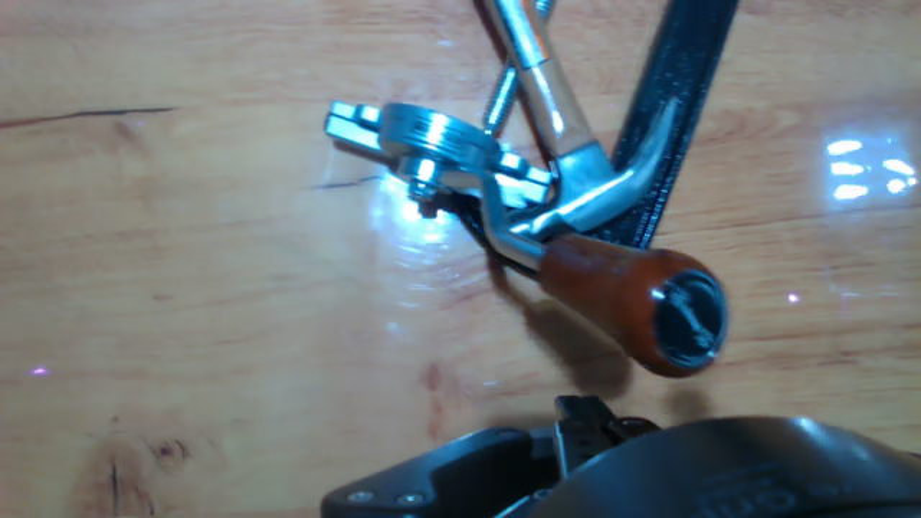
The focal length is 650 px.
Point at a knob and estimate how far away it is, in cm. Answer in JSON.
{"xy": [648, 294], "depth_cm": 22.1}
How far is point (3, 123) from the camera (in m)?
0.443
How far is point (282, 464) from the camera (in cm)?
43.9
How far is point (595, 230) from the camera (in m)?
0.428
